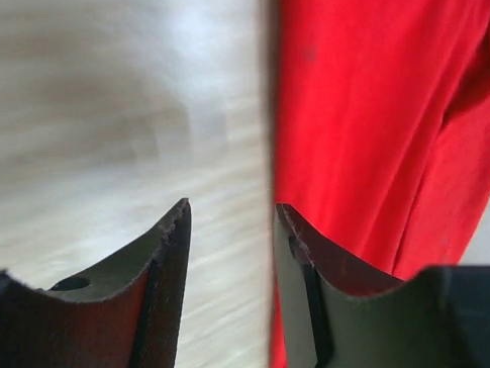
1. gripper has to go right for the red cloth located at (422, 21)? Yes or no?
yes
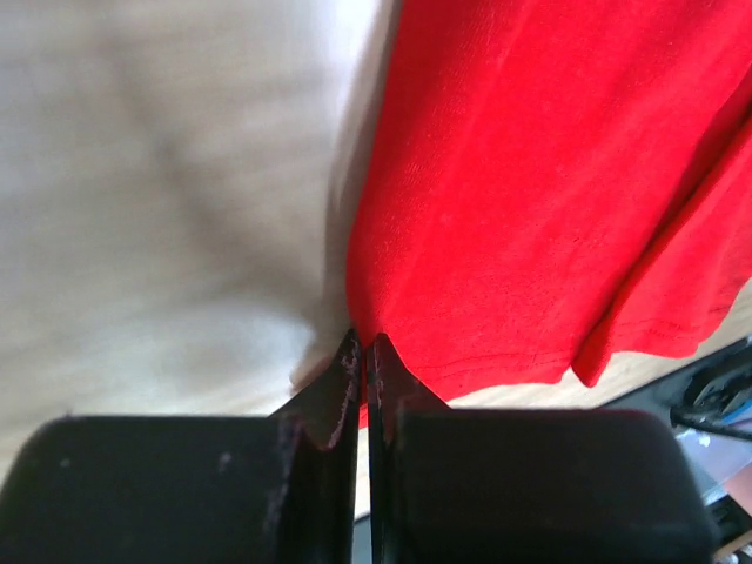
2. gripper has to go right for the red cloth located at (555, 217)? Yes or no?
yes
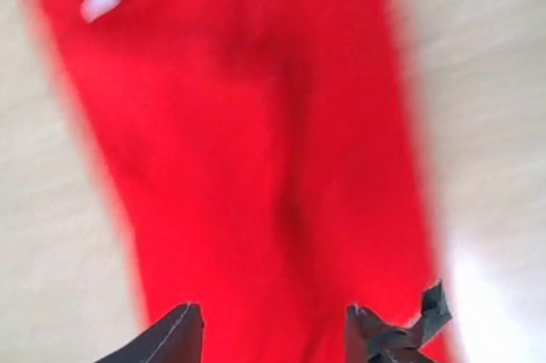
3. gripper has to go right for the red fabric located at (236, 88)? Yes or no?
no
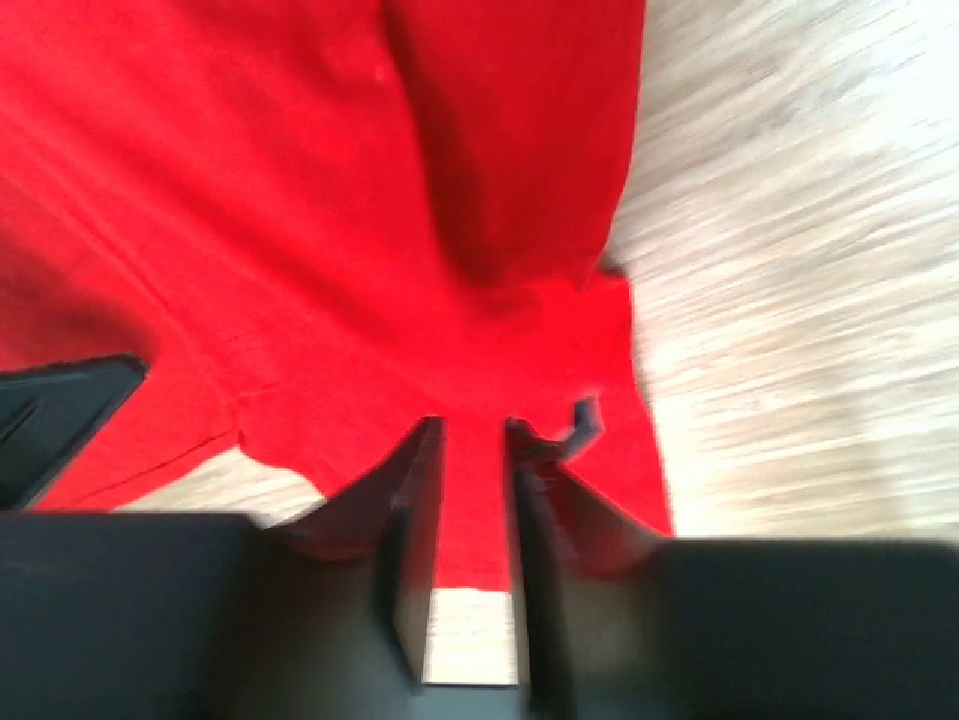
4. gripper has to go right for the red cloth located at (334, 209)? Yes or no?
no
